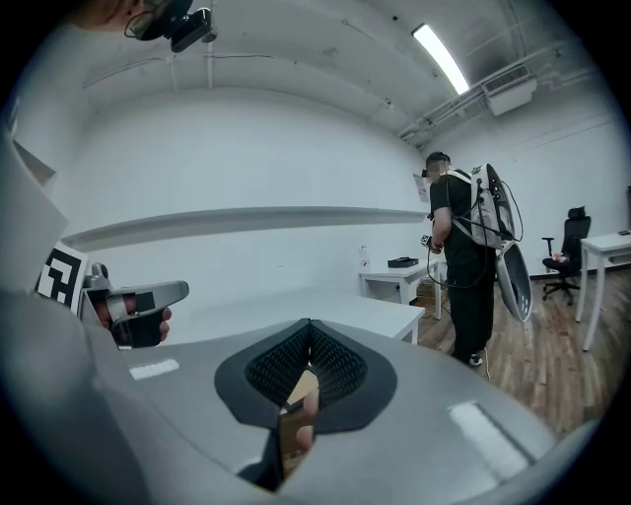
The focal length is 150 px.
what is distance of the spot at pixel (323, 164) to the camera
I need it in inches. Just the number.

55.1

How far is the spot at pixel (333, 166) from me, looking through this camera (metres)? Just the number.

1.449

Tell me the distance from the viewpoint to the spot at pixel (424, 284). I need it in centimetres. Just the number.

191.8

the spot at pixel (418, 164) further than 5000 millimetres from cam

Nope

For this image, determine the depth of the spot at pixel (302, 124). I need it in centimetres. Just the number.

135.0

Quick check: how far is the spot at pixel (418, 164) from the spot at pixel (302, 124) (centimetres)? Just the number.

242.7

